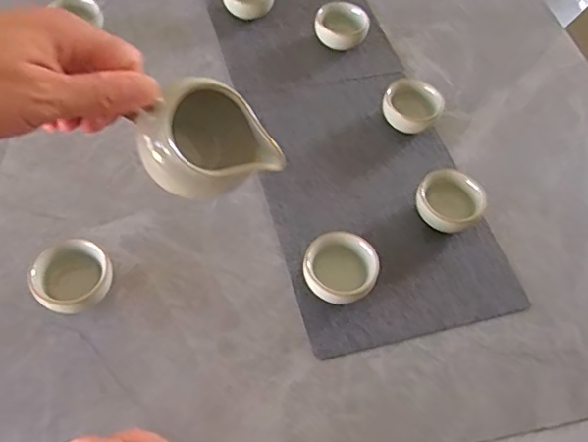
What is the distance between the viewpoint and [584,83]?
25.64 inches

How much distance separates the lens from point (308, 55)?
643 mm

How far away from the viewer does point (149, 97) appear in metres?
0.332

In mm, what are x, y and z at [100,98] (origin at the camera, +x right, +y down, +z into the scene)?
(-109, -69, 317)

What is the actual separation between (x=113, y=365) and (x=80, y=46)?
24.1 centimetres

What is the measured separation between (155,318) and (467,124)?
381 millimetres

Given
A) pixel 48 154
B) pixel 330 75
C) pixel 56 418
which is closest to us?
pixel 56 418

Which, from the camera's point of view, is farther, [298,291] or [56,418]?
[298,291]

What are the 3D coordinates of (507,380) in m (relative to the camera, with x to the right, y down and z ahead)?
(0.170, 0.127, 0.449)

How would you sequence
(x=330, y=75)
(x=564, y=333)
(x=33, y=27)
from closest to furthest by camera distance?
(x=33, y=27) → (x=564, y=333) → (x=330, y=75)

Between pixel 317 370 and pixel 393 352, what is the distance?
6.4 cm

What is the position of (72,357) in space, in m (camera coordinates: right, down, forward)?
(-0.172, 0.105, 0.436)

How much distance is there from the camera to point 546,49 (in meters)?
0.684

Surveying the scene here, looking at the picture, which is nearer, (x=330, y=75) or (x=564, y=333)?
(x=564, y=333)

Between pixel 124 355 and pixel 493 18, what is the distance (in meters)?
0.592

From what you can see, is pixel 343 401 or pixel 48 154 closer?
pixel 343 401

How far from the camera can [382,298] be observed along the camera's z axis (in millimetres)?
484

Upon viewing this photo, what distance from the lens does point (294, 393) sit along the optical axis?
0.434 metres

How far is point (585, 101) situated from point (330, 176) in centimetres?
31.6

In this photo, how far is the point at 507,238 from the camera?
1.727ft

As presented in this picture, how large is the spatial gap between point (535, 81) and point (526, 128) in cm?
7.9

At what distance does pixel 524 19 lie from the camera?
716 millimetres

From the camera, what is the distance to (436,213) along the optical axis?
1.674 ft
